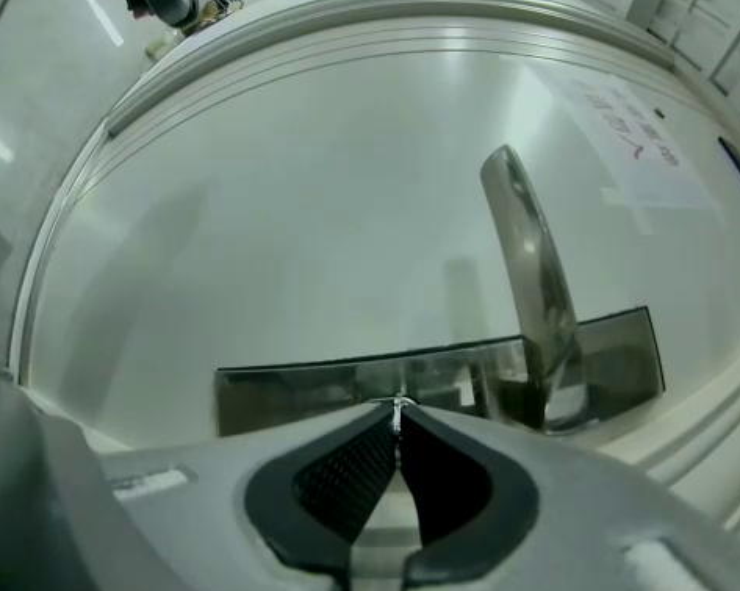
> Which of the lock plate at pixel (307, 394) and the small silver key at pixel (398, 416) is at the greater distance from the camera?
lock plate
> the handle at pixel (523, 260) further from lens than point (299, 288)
no
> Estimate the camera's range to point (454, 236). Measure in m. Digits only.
0.154
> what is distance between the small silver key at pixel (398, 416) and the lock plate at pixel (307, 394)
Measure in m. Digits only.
0.061
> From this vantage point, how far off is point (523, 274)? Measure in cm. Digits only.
8.4
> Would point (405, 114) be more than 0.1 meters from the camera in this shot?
yes
